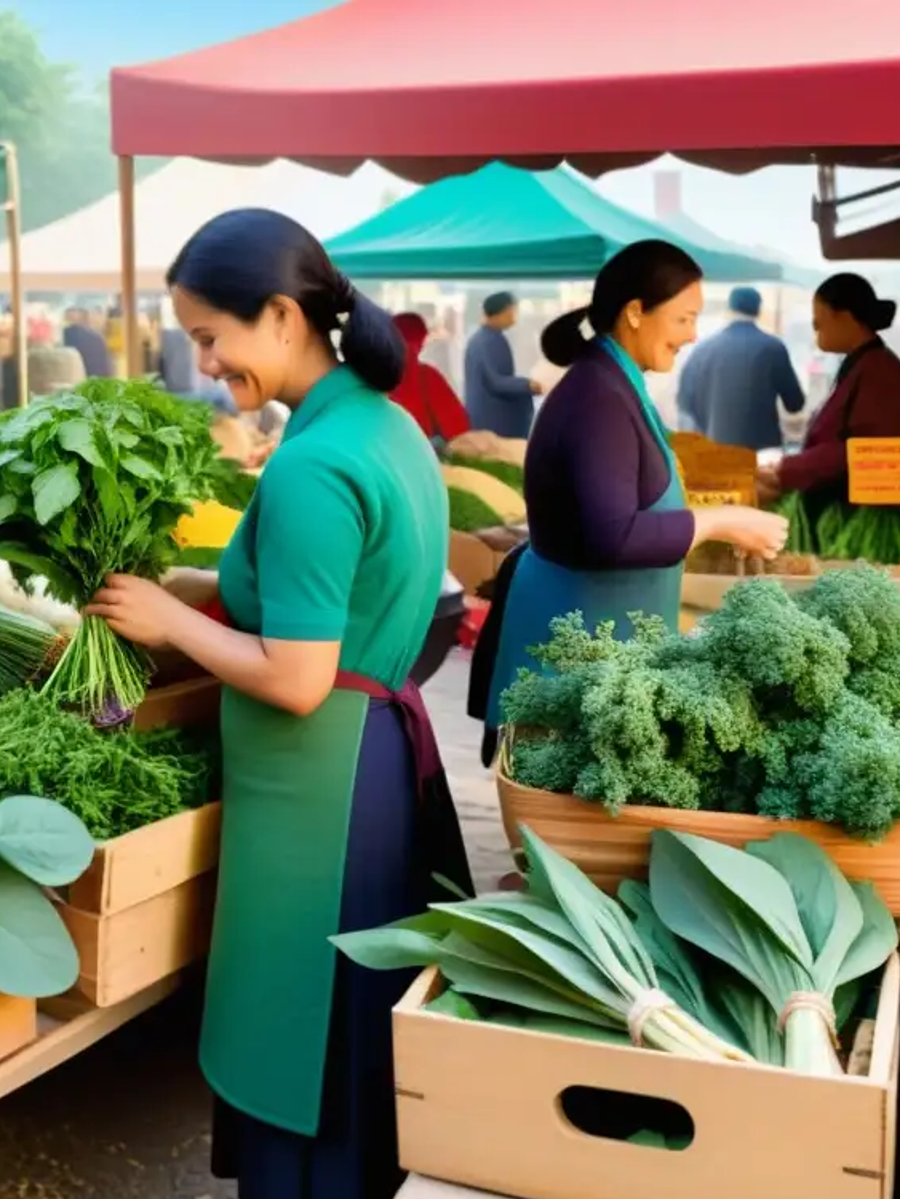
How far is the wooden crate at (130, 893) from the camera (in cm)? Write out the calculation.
Endpoints: (217, 804), (92, 1004)
Physical size ≈ 31.8 cm
Size in the image = √((217 - 92)² + (1004 - 804)²) = 236 px
Focal length ≈ 1550 px
Depth = focal length · physical size / size in the image = 1550 · 31.8 / 236 = 208.9 cm
